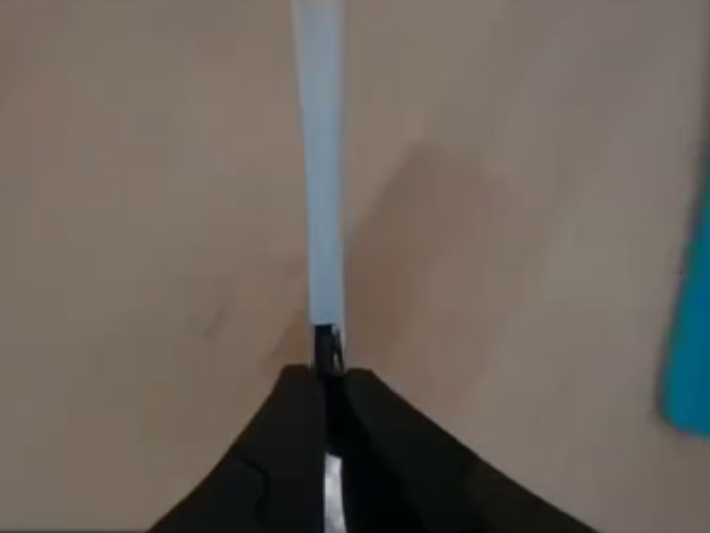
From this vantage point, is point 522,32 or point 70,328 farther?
point 522,32

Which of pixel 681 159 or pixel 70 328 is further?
pixel 681 159

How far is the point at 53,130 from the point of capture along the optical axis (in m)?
0.162

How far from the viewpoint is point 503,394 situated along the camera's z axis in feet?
0.593

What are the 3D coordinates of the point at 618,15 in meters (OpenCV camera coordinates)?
(0.069, -0.066, 0.191)

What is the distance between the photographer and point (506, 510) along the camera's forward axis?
64 millimetres

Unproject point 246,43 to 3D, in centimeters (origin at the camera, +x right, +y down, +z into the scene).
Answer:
(-2.8, -5.6, 17.2)

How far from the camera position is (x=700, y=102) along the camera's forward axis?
0.195 m

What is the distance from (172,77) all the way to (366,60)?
1.95 inches

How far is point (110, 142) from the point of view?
16.4 centimetres

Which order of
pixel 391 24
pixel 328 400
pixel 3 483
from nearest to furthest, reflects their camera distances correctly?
1. pixel 328 400
2. pixel 3 483
3. pixel 391 24

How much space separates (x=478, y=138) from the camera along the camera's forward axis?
18.2cm

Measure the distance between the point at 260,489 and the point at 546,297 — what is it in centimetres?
13.3

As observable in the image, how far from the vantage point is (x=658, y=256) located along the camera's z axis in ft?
0.625

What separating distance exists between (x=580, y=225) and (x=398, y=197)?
1.92 inches

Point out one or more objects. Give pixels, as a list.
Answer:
- orange-tipped utensil [320,136]

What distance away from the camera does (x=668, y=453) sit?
18.9 cm

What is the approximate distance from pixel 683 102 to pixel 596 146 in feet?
0.090
